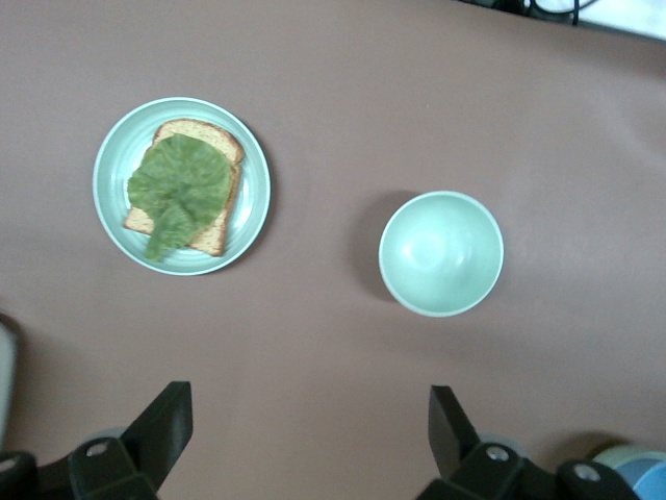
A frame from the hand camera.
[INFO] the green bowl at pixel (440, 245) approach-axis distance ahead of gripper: 31.7 cm
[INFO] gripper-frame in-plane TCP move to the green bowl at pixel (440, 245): right 13.3 cm, up 4.5 cm
